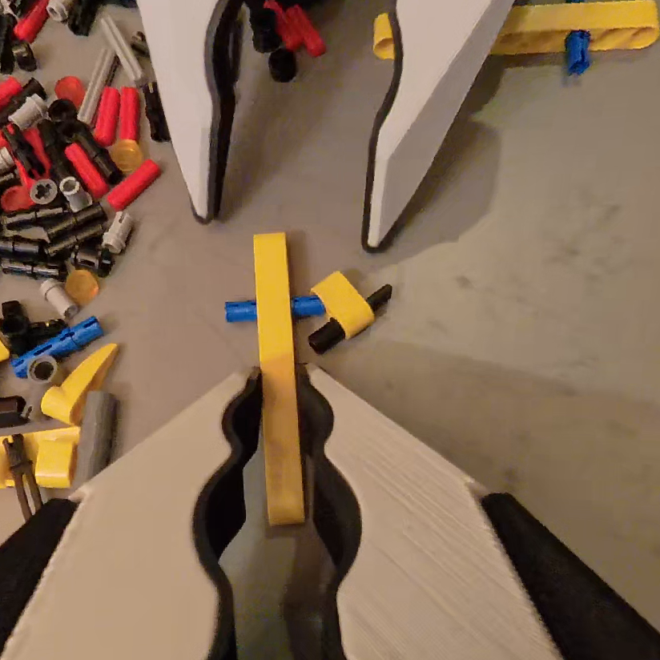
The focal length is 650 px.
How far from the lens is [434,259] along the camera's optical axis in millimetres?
168

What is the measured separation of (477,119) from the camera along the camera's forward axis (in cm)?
18.3

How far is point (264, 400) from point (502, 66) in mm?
112

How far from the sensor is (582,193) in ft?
0.570

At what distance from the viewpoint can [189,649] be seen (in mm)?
66

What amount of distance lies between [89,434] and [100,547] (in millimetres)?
68

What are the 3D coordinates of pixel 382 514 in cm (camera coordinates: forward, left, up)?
(9.0, -0.7, -2.7)

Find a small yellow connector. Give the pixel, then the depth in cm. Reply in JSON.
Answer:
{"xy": [343, 307], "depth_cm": 15.6}

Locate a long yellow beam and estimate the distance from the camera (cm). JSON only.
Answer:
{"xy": [275, 303], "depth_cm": 15.5}

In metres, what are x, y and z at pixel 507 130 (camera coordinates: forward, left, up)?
(0.181, -0.044, 0.049)

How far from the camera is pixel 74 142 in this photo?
0.585 ft

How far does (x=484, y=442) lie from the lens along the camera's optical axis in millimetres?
149

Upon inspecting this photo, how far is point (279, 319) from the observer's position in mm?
154

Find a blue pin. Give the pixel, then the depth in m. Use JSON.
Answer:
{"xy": [577, 56], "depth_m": 0.181}

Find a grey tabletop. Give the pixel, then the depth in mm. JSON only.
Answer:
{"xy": [557, 336], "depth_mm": 159}

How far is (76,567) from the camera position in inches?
3.03
